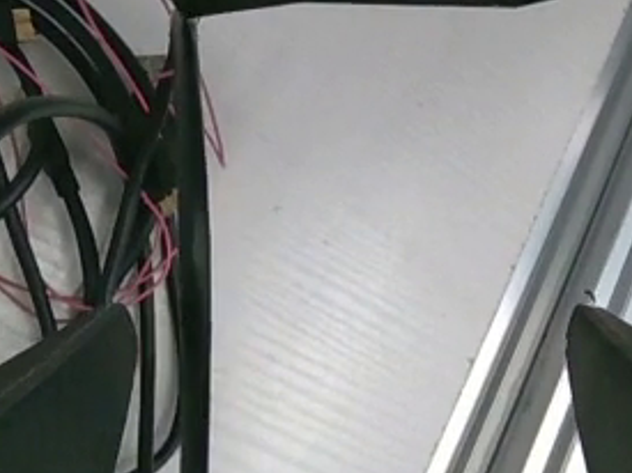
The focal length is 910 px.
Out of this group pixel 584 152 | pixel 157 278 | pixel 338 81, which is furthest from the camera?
pixel 584 152

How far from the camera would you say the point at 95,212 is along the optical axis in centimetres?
31.2

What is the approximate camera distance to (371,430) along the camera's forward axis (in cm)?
34.5

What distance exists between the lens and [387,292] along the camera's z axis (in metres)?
0.354

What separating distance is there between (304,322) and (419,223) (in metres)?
0.065

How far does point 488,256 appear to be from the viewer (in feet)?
1.233

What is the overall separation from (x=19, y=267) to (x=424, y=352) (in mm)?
158

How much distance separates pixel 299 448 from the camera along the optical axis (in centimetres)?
33.2

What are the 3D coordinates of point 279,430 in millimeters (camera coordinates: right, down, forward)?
(-16, 73, 329)

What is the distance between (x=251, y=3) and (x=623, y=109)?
29.2cm

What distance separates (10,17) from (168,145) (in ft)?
0.217

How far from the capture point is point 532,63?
1.309 ft

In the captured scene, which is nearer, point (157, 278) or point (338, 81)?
point (157, 278)

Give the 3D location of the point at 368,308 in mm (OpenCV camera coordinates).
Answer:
(18, 29, 350)

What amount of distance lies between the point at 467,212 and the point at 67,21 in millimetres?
175

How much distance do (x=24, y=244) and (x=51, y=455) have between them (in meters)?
0.194

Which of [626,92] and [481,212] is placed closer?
[481,212]

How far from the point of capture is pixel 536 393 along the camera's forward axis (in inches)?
14.90

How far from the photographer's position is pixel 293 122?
34.7 cm

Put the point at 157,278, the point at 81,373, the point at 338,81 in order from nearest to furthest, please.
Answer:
the point at 81,373 → the point at 157,278 → the point at 338,81

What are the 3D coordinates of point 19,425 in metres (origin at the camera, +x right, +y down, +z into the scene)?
(-0.034, 0.022, 0.102)

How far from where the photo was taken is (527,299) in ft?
1.255
